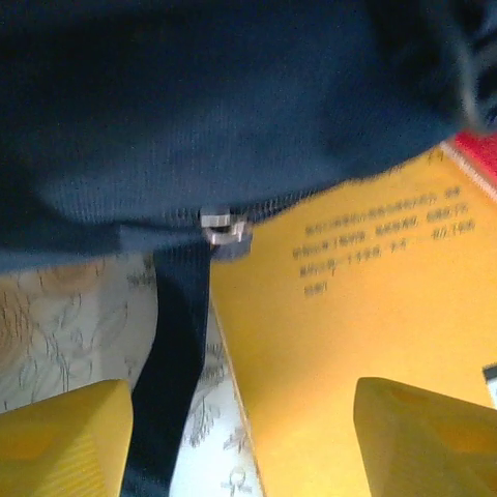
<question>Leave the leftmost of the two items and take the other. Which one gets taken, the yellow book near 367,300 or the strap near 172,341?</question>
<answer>The yellow book</answer>
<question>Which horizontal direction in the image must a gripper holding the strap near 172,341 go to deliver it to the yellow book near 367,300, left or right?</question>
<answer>Right</answer>
